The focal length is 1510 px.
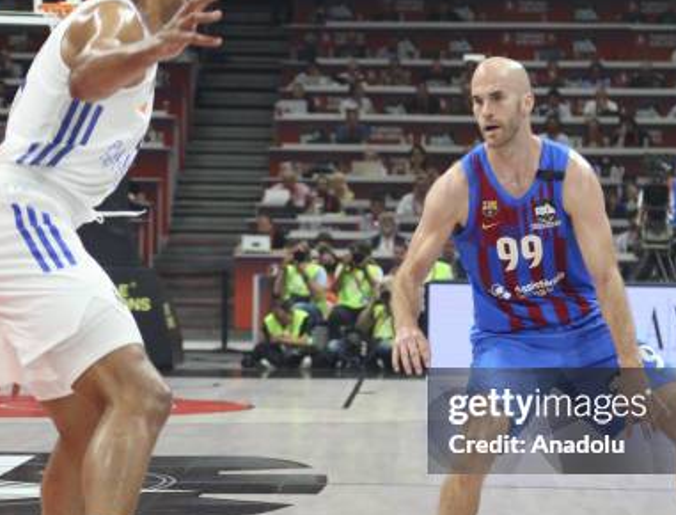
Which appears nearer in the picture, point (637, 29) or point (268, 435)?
point (268, 435)

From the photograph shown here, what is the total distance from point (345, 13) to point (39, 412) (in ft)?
51.1

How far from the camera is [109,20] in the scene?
3.81 m

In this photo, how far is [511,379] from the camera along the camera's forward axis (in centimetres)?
491

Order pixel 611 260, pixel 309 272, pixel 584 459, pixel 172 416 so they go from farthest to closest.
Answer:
pixel 309 272
pixel 172 416
pixel 584 459
pixel 611 260

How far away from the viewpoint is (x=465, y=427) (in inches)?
190

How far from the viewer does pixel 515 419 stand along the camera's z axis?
4.87m

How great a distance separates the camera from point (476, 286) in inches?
203

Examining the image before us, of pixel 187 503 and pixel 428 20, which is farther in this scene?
pixel 428 20

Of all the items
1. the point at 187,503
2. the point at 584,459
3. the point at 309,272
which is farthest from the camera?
the point at 309,272

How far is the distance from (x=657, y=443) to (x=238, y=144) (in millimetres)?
15761

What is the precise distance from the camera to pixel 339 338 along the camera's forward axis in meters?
15.9

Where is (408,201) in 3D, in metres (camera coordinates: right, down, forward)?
(0.91, -0.72, 19.43)

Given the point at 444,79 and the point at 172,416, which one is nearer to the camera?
the point at 172,416

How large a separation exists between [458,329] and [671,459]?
400cm

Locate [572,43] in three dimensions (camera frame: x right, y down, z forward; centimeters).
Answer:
(384, -351, 2485)

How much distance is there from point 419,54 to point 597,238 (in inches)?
798

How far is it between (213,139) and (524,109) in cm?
1958

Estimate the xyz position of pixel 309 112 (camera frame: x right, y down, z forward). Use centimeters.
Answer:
(-43, -221, 2305)

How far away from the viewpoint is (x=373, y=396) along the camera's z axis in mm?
12702

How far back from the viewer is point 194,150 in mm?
24052

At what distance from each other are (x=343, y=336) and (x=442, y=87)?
8431mm

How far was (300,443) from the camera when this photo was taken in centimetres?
942
